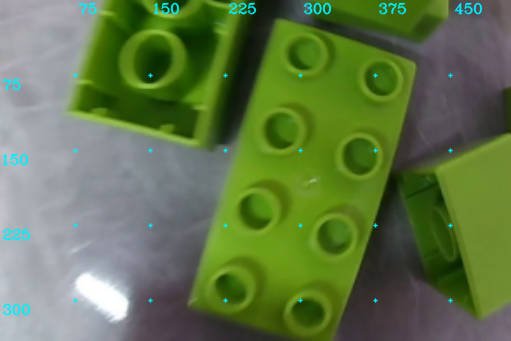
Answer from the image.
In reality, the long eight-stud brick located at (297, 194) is 3.0 cm wide.
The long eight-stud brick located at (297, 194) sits 7.9 cm from the camera.
